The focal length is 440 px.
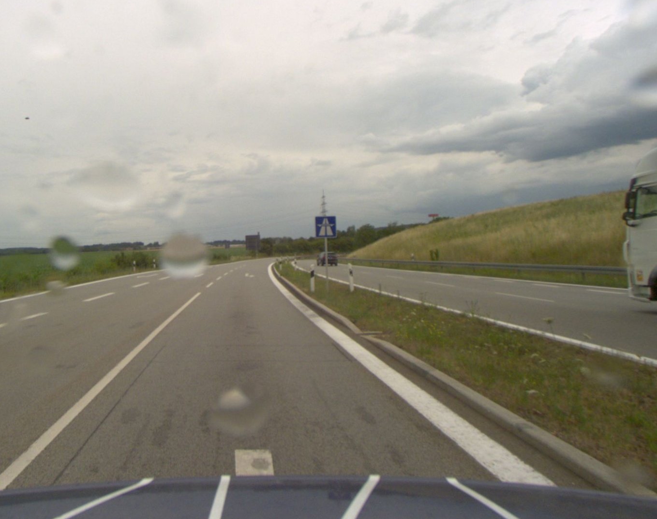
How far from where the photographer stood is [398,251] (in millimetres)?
53359

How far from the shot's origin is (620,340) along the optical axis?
29.1 feet

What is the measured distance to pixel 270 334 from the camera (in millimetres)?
8826

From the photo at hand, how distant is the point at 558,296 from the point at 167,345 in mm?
14137

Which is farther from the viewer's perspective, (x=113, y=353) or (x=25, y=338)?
(x=25, y=338)

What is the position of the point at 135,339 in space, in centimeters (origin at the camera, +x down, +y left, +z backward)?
(154, 371, -784)

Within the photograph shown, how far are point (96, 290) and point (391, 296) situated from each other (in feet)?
42.1

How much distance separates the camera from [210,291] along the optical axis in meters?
17.8

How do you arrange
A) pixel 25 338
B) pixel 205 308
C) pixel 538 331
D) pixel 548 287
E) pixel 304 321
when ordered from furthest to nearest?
pixel 548 287, pixel 205 308, pixel 304 321, pixel 538 331, pixel 25 338

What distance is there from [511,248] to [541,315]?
24063mm

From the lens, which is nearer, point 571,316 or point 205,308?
point 571,316

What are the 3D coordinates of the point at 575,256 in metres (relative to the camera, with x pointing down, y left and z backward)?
(-0.20, -13.54, -29.41)

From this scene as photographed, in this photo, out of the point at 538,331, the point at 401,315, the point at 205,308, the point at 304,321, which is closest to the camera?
the point at 538,331

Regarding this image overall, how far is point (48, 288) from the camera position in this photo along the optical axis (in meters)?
19.4

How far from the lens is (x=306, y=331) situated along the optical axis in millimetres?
9282

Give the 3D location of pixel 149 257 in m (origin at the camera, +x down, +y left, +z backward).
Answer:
(-0.20, 18.83, -43.14)

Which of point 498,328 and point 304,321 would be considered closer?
point 498,328

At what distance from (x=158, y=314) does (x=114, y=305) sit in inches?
109

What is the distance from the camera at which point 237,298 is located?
50.7ft

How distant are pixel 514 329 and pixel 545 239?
93.1 feet

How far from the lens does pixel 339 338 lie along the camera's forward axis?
8.54 m

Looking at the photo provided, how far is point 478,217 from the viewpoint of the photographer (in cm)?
6070

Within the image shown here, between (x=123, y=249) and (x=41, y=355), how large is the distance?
36001 millimetres
